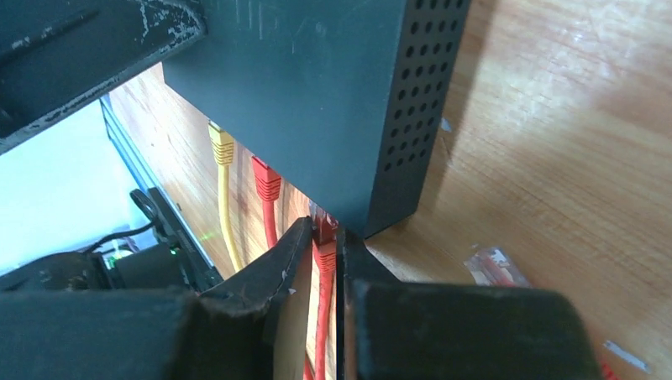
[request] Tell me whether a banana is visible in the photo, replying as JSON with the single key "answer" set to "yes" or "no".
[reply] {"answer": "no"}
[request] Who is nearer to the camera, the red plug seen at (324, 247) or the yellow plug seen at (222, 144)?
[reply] red plug
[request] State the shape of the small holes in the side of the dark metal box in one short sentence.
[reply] The holes are round.
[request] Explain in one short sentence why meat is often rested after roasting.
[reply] Resting helps the meat keep more of its juices when it is cut.
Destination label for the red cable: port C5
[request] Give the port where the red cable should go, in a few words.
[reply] Port C5
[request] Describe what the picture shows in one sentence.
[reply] A dark gripper holds a red cable's plug at a dark metal box with yellow and red cables, on a wooden surface.
